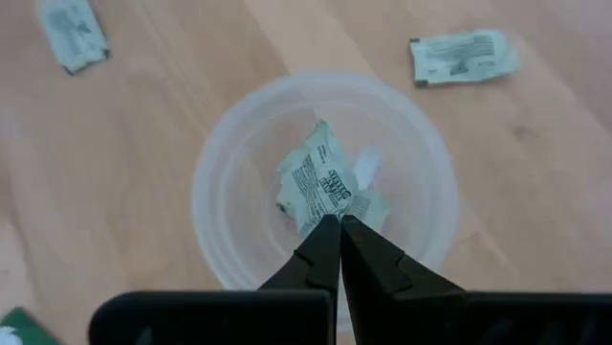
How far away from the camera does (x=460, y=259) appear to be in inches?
6.36

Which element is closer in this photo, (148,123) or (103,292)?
(103,292)

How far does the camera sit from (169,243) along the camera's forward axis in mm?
173

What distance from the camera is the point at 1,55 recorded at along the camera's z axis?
21.3 centimetres

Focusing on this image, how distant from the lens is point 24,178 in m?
0.188

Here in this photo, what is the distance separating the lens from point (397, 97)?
18.7cm

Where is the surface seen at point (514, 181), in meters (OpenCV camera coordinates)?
(0.116, 0.004, 0.171)

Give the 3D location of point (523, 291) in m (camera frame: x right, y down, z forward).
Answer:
(0.110, 0.060, 0.156)

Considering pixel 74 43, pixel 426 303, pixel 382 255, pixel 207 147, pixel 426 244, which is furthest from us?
pixel 74 43

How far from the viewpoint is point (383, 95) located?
188mm

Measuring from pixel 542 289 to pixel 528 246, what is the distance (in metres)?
0.022

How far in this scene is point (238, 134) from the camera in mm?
187

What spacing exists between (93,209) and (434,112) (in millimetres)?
210

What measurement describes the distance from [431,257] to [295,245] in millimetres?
72

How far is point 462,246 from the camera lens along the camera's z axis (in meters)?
0.163

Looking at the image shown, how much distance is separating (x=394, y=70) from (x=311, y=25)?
0.063 metres

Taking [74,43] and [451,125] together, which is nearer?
[451,125]

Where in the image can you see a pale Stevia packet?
[320, 182]
